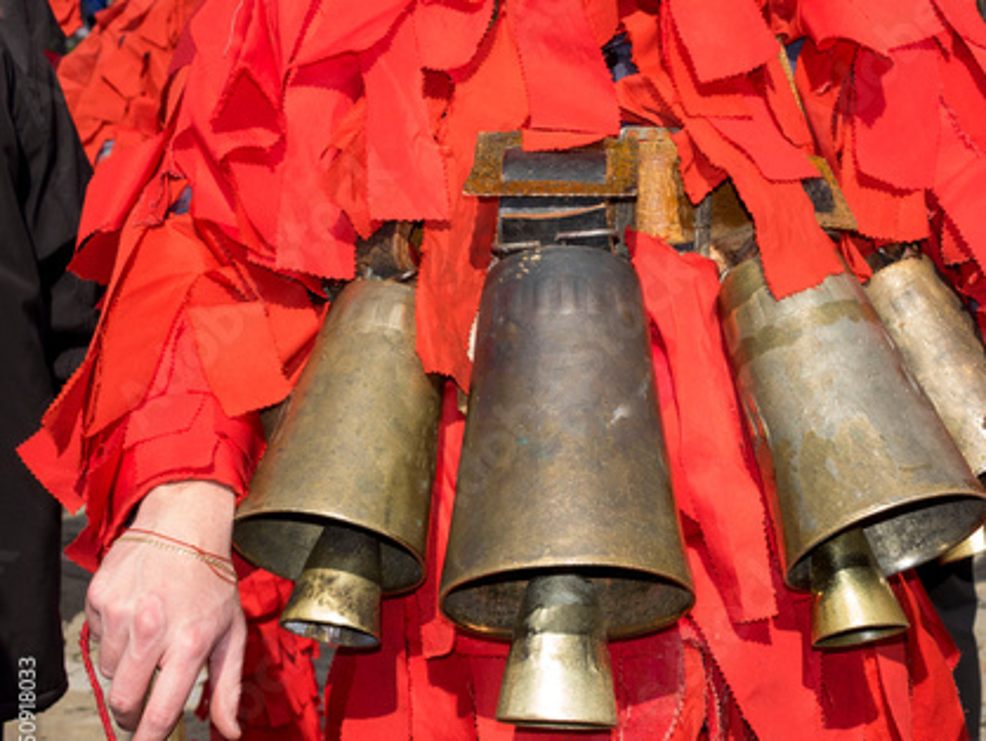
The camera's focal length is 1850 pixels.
From the viewpoint of this photo, the brass bell @ 562,487 is 113 cm away.
The bell clapper @ 560,659 is approximately 6 cm in width.
Width-wise, the brass bell @ 562,487 comes in at 13 cm.
